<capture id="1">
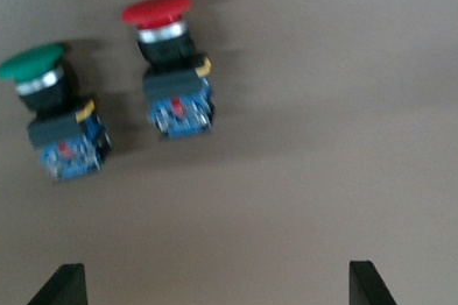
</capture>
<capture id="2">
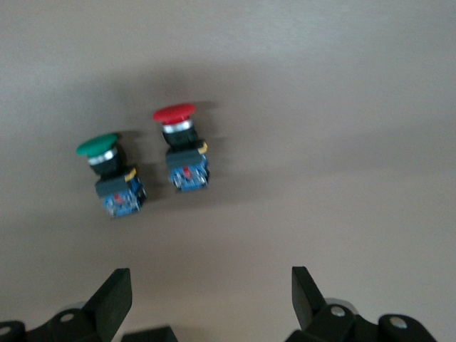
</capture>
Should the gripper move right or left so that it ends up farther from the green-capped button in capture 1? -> right
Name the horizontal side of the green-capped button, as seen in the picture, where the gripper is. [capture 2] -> right
